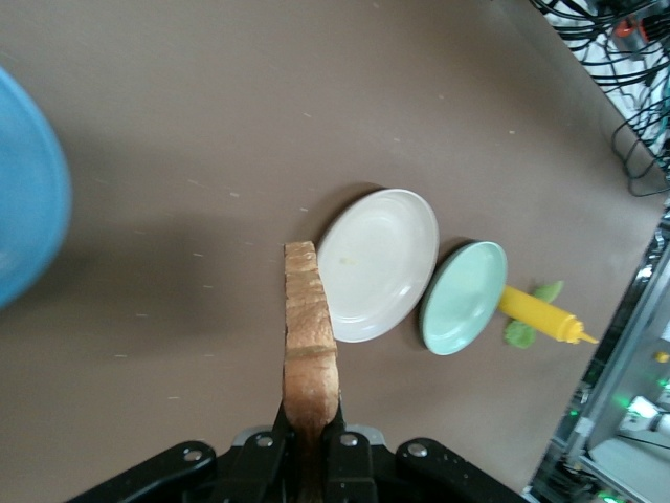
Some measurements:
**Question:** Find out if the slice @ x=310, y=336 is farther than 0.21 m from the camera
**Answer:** No

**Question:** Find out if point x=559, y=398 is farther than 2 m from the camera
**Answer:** No

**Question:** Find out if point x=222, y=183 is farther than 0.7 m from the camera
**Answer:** No

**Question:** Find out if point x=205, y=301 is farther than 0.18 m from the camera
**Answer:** Yes

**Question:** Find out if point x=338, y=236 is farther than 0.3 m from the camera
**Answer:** Yes

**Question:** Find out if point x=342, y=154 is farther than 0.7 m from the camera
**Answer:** No

